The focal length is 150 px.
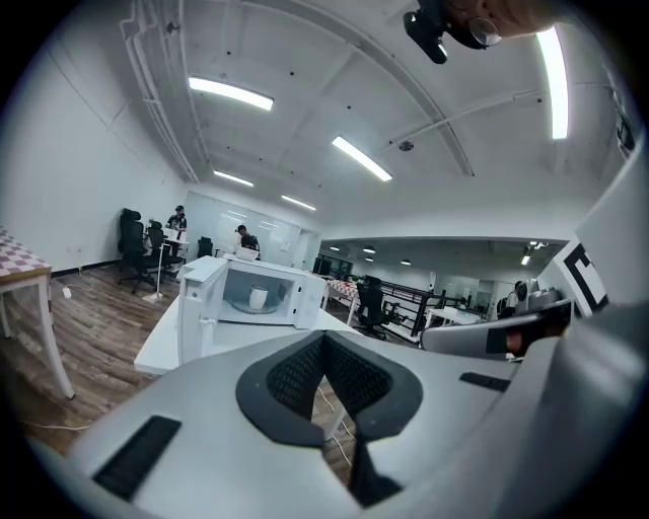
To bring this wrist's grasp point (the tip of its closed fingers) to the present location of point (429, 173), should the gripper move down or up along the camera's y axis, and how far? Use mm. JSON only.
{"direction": "up", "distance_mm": 1897}

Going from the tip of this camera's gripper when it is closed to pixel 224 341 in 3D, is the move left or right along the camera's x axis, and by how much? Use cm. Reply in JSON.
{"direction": "left", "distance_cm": 32.5}

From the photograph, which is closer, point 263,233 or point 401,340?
point 401,340

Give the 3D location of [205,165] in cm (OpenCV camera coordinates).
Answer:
(-400.1, -311.4, 399.2)

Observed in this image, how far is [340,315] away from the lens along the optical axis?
11.015 feet

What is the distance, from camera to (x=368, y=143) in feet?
8.810

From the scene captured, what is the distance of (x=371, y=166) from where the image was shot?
2.234 metres

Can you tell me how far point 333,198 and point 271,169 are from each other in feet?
8.064

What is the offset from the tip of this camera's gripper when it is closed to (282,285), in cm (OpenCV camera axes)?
(-21.8, 9.5, 66.1)

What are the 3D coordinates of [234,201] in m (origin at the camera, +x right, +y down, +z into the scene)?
(-3.106, -1.968, 4.794)

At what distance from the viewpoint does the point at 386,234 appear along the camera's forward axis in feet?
12.178

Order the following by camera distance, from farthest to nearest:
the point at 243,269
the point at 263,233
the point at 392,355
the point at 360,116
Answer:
the point at 263,233, the point at 360,116, the point at 243,269, the point at 392,355

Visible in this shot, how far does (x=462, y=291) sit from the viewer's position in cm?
372.4

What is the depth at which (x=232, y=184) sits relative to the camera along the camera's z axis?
186.83 inches

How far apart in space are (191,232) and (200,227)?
347 millimetres

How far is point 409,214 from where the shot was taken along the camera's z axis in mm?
3238

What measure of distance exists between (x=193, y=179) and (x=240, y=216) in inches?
86.96

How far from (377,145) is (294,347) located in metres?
3.673

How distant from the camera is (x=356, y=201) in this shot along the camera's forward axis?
16.568 feet

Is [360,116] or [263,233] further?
[263,233]

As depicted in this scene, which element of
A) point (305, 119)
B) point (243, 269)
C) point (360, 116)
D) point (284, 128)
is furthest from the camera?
point (284, 128)

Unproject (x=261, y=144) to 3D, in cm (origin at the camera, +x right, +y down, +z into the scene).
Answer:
(-165.2, -301.8, 339.3)

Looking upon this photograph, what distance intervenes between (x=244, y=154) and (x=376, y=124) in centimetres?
393.3

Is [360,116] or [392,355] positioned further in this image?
[360,116]

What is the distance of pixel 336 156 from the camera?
11.170 ft

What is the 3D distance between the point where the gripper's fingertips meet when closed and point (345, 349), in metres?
0.027

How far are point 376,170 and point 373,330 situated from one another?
2.766 metres
